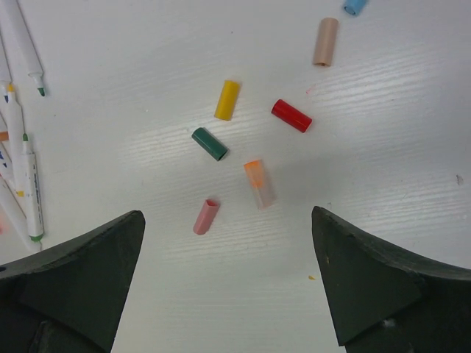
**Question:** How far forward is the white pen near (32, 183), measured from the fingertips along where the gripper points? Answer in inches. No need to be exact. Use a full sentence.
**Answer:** Counting only the direction the gripper points, the white pen near (32, 183) is ahead of the jaw tips by 4 in.

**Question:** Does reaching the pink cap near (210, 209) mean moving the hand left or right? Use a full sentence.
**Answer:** Relative to my fingers, the pink cap near (210, 209) is on my left.

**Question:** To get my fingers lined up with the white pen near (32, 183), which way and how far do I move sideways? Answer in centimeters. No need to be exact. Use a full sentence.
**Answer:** The sideways correction needed to align the end effector with the white pen near (32, 183) is 20 cm left.

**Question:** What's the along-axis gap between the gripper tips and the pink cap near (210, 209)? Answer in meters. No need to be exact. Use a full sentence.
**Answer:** For the fingertips to be even with the pink cap near (210, 209), the arm must advance 0.06 m.

